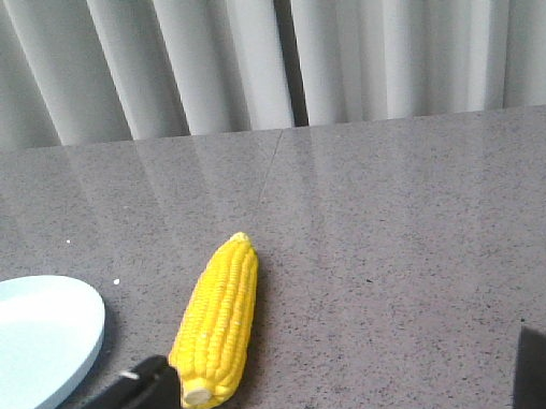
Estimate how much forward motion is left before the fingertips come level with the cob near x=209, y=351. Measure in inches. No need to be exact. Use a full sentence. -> In the pointing direction, the distance still to close between the jaws and the cob near x=209, y=351 is 8 in.
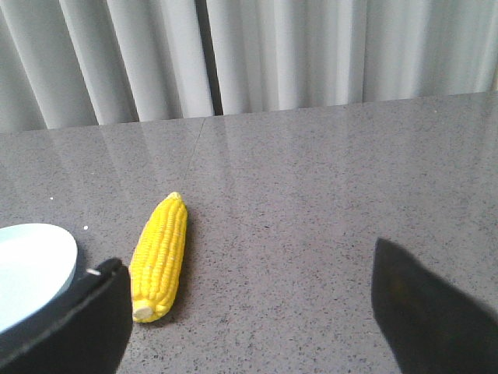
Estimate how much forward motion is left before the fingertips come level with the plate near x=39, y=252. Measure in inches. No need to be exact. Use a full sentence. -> In the pointing direction, the distance still to close between the jaws and the plate near x=39, y=252 is 11 in.
